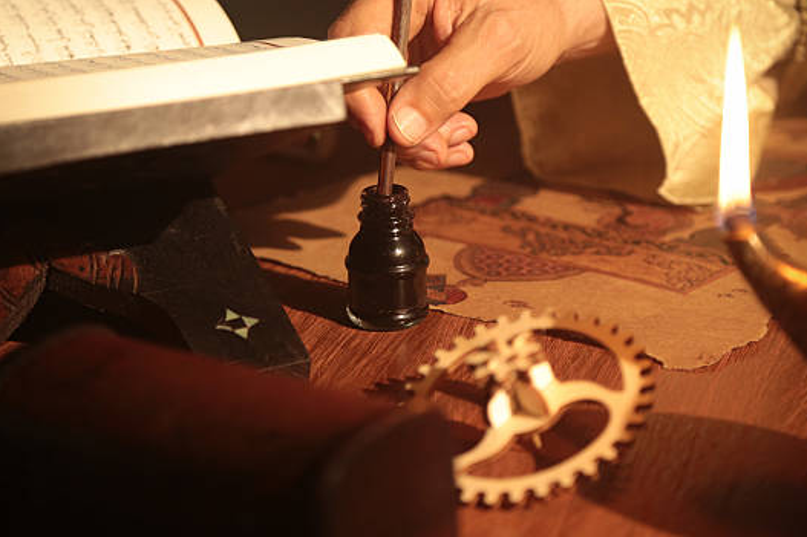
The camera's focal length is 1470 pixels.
I'd like to know the width of the inkwell base. Use mm. Tell me briefly.
Looks like 36 millimeters.
Quick question, how long is the inkwell base (mm)? Tell me briefly.
62 millimeters end to end.
At what distance from the camera does the inkwell base appear (mm)? Answer in a sentence.
The depth is 626 millimeters.
